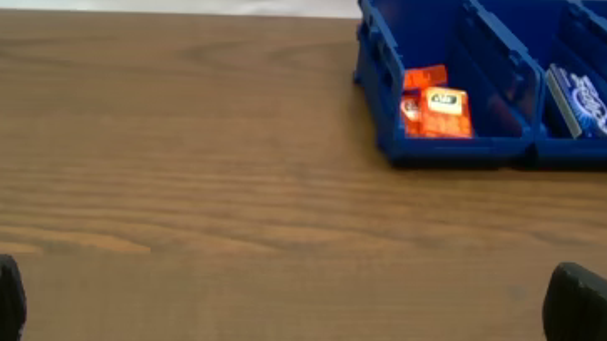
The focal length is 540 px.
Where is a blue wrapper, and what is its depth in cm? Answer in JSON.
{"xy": [582, 109], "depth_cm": 40.9}
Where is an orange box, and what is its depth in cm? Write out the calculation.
Pixel: (445, 104)
Opposite edges: (422, 112), (469, 112)
Apparent size = 469 - 422 = 47 px
True size ≈ 3.5 cm
Distance = focal length * true size / apparent size = 540 * 3.5 / 47 = 40.2 cm
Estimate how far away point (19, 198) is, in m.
0.353
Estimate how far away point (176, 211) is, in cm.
35.0
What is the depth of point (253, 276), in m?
0.309
